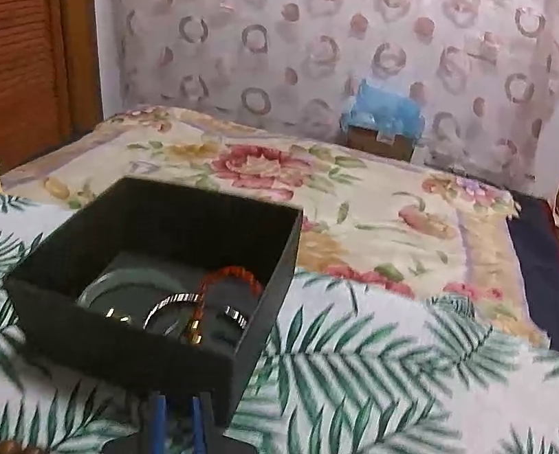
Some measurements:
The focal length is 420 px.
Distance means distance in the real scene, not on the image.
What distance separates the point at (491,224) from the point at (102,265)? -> 1.089 meters
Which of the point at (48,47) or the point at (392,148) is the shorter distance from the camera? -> the point at (48,47)
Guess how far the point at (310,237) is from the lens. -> 0.870 meters
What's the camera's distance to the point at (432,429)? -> 0.199 meters
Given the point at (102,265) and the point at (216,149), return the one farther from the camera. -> the point at (216,149)
